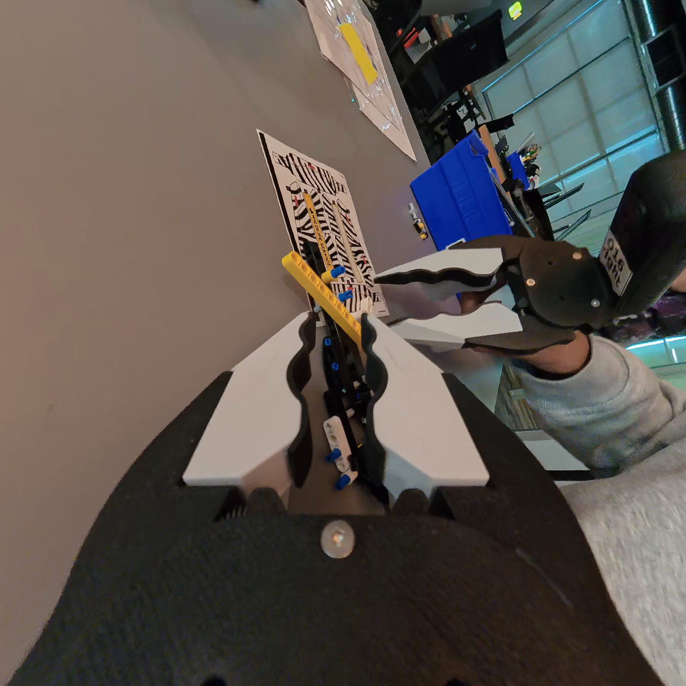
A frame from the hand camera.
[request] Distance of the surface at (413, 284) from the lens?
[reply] 34.9cm
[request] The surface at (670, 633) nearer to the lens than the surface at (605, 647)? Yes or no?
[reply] no
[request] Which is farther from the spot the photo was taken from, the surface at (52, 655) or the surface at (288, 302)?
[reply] the surface at (288, 302)
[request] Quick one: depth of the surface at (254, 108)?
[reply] 20.7cm
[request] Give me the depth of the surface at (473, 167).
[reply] 39.4cm
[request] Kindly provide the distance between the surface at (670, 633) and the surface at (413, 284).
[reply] 31.2cm
